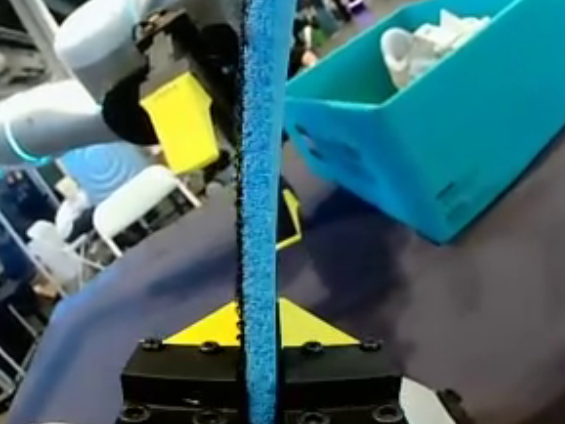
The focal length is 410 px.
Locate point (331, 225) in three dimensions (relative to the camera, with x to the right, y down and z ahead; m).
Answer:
(0.058, 0.017, 0.486)

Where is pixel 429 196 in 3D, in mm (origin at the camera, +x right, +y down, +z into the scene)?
(118, -10, 317)

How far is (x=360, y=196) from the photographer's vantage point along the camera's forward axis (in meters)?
0.482

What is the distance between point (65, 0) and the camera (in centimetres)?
609.6

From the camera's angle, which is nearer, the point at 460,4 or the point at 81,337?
the point at 460,4

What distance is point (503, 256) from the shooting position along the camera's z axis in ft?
0.929

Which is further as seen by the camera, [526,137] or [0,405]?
[0,405]

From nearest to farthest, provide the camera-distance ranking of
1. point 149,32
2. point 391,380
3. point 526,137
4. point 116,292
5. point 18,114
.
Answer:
point 391,380, point 149,32, point 526,137, point 18,114, point 116,292

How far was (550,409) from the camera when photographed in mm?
171

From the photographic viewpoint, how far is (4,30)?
5.335 metres

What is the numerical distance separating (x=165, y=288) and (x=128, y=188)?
127.9 centimetres

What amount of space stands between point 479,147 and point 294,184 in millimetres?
374

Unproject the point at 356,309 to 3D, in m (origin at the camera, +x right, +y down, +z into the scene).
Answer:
(0.063, 0.085, 0.343)

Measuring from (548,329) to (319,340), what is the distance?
0.201 metres

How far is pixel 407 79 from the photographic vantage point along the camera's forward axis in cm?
52.2

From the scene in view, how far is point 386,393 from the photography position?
0.078 metres

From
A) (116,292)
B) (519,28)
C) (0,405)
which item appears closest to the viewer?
(519,28)

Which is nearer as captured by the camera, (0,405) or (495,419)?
(495,419)

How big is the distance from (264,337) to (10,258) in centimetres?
336.5

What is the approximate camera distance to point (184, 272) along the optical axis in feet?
2.048

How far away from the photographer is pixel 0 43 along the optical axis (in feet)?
17.866

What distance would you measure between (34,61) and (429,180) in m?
7.547

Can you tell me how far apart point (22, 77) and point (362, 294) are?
7.614 metres
